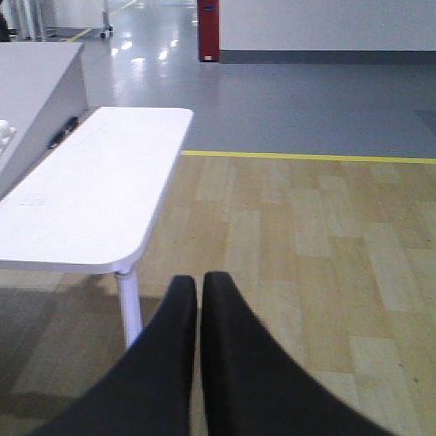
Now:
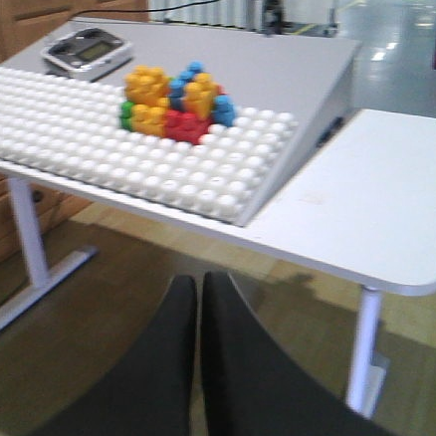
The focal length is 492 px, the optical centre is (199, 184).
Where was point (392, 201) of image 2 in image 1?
[110, 189]
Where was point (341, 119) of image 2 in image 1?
[76, 119]
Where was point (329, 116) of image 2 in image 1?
[60, 118]
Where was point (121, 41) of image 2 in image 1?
out of view
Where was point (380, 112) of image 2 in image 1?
[114, 108]
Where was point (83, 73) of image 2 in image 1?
out of view
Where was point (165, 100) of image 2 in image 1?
out of view
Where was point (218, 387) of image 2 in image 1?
on the gripper
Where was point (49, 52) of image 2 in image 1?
out of view
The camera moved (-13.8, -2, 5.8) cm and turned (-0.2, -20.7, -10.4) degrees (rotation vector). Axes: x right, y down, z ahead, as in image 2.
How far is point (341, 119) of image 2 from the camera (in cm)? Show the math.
Same point in image 1: (76, 119)
Lens distortion: small
Corrected for the turn = (76, 119) rotated by (0.2, 20.7, 10.4) degrees = (269, 114)
Parallax in x = 269 - 341 = -72 px
Pixels from centre = 269 - 199 = 70 px
Depth = (focal length * move right - pixels from centre * move ahead) / parallax = (492 * (-13.8) - 70 * 5.8) / (-72) = (-6789.6 - 406) / (-72) = -7195.6 / (-72) = 99.9 cm
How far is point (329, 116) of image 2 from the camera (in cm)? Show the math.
Same point in image 1: (60, 118)
Lens distortion: small
Corrected for the turn = (60, 118) rotated by (0.2, 20.7, 10.4) degrees = (254, 111)
Parallax in x = 254 - 329 = -75 px
Pixels from centre = 254 - 199 = 55 px
Depth = (focal length * move right - pixels from centre * move ahead) / parallax = (492 * (-13.8) - 55 * 5.8) / (-75) = (-6789.6 - 319) / (-75) = -7108.6 / (-75) = 94.8 cm
